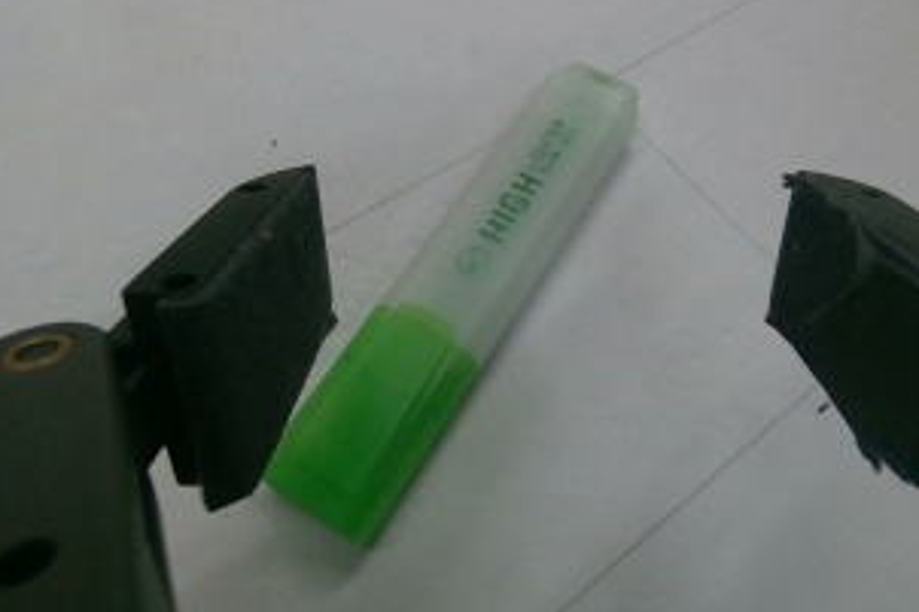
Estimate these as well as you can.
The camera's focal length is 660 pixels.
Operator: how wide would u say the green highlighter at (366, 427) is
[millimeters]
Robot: Looks like 23 mm.
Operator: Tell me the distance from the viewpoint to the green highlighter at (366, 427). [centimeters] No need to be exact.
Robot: Around 12 cm.
